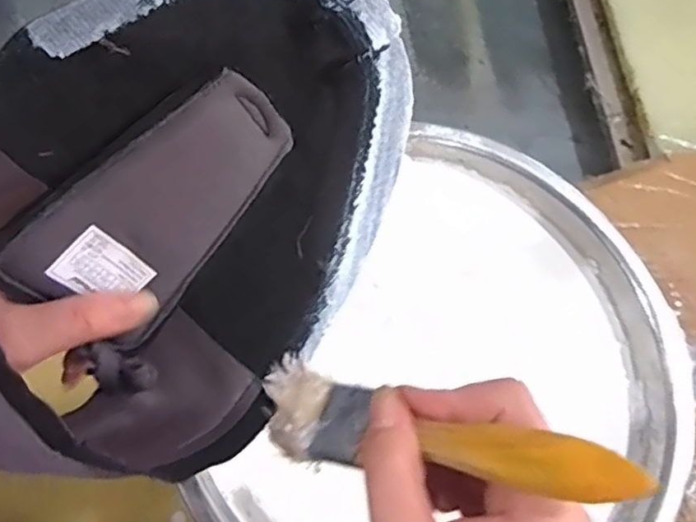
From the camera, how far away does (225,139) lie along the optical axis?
0.897 feet

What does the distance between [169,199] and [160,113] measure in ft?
0.131

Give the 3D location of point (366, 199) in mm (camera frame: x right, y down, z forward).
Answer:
(7, -31, 310)

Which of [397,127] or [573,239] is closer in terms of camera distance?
[397,127]

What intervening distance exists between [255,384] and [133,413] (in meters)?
0.057

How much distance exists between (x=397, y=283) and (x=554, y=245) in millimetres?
129

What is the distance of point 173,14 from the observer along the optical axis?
0.757 ft

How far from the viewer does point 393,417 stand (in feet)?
0.810

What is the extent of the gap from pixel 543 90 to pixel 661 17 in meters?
0.137

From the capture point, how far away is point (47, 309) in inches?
10.31

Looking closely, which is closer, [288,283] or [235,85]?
[235,85]

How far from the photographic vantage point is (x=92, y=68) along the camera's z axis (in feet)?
0.730

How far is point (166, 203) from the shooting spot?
27.4 cm

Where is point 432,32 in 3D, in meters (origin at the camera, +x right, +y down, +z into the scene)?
(0.094, -0.264, 0.718)

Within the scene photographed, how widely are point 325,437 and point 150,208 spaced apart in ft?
0.407

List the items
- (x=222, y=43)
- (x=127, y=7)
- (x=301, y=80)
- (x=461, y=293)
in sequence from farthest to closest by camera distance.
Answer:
(x=461, y=293) → (x=301, y=80) → (x=222, y=43) → (x=127, y=7)

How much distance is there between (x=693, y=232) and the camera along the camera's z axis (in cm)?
59.7

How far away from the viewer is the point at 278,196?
0.977 feet

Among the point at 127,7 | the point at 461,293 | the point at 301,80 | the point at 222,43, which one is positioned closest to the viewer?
the point at 127,7

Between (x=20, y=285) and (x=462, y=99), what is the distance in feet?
1.779

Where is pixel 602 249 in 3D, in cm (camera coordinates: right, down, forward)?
(18.0, -1.1, 48.7)

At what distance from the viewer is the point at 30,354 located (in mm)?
259

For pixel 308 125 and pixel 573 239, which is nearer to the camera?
pixel 308 125
